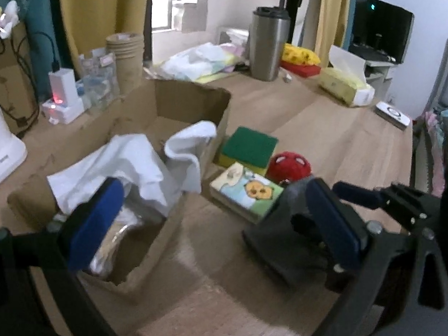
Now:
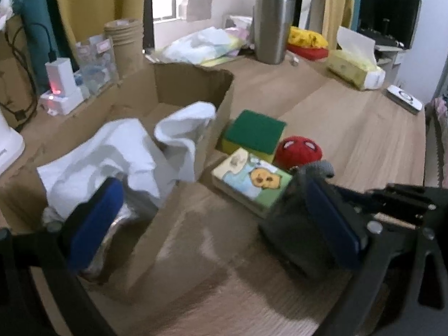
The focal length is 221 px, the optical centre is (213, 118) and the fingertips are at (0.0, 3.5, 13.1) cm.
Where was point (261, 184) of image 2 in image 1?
[254, 195]
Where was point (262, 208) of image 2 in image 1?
[256, 216]
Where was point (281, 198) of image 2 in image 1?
[273, 208]
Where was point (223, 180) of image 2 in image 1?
[220, 191]
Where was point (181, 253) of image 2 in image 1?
[182, 256]
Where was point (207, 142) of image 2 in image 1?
[207, 157]
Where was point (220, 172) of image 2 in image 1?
[218, 184]
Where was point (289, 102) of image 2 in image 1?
[280, 119]
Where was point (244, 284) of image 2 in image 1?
[238, 286]
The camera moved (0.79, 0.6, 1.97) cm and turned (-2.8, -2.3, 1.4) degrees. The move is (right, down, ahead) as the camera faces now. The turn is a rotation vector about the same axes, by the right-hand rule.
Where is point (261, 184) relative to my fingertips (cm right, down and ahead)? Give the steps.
In image 1: (254, 195)
Lens distortion: small
Corrected for the turn = (254, 195) rotated by (2.8, 2.3, -1.4) degrees = (264, 183)
Disparity in x = 264 − 261 = 3 px, too small to triangulate
Depth by eye ≈ 18.5 cm
Right of the camera ≈ 4.2 cm
Down from the camera ≈ 5.8 cm
Offset = (right, down, depth) − fingertips = (4.2, 5.8, 18.5) − (0.0, 3.5, 13.1) = (4.2, 2.3, 5.4) cm
Between the fingers? no
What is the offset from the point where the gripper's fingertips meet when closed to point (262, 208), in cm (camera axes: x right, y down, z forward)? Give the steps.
In image 1: (256, 216)
Lens distortion: too large to triangulate
Depth by eye ≈ 17.4 cm
Right of the camera ≈ 4.2 cm
Down from the camera ≈ 7.6 cm
Offset = (right, down, depth) − fingertips = (4.2, 7.6, 17.4) − (0.0, 3.5, 13.1) = (4.2, 4.1, 4.3) cm
Between the fingers? no
